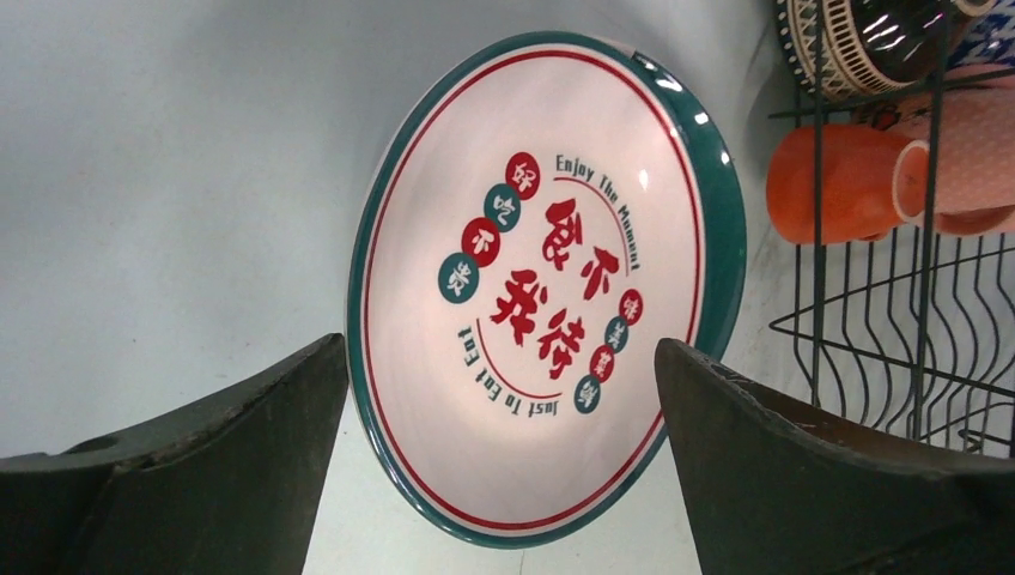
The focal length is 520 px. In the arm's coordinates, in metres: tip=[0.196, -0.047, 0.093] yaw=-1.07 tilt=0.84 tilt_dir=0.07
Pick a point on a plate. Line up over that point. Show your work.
Plate: at (547, 254)
Going straight down, the gripper lands at: (434, 310)
Offset right in the image ≈ 0.054 m
Offset up in the image ≈ 0.020 m
Image right, in the arm's axes = (cos(yaw), sin(yaw)) = (cos(-1.07), sin(-1.07)) = (0.480, -0.877)
Image up, in the arm's axes = (-sin(yaw), cos(yaw)) = (0.877, 0.480)
Move = offset right × image right + offset up × image up = 0.054 × (0.480, -0.877) + 0.020 × (0.877, 0.480) = (0.043, -0.038) m
Target = tip + move = (0.196, -0.047) + (0.043, -0.038) = (0.239, -0.085) m
Distance to move = √(0.043² + (-0.038)²) = 0.057 m
Lined up before the move (within 0.02 m)? 0.057 ≥ 0.02, so no
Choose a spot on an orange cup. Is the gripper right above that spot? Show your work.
Orange cup: at (875, 162)
Going straight down, the gripper lands at: (434, 310)
Offset right in the image ≈ 0.197 m
Offset up in the image ≈ 0.062 m
Image right, in the arm's axes = (cos(yaw), sin(yaw)) = (cos(-1.07), sin(-1.07)) = (0.480, -0.877)
Image up, in the arm's axes = (-sin(yaw), cos(yaw)) = (0.877, 0.480)
Move = offset right × image right + offset up × image up = 0.197 × (0.480, -0.877) + 0.062 × (0.877, 0.480) = (0.149, -0.143) m
Target = tip + move = (0.196, -0.047) + (0.149, -0.143) = (0.345, -0.190) m
Distance to move = √(0.149² + (-0.143)²) = 0.207 m
Lined up (within 0.02 m)? 0.207 ≥ 0.02, so no
